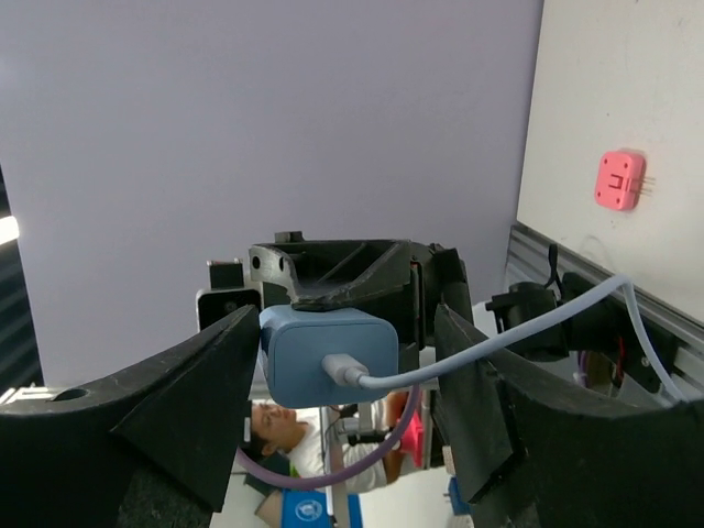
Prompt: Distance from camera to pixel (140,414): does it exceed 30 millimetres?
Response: Yes.

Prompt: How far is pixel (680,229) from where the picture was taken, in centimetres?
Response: 42.8

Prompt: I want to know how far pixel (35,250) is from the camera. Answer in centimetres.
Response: 72.4

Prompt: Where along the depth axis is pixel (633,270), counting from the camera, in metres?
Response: 0.495

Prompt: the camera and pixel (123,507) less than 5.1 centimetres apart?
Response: No.

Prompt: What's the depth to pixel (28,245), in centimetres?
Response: 72.1

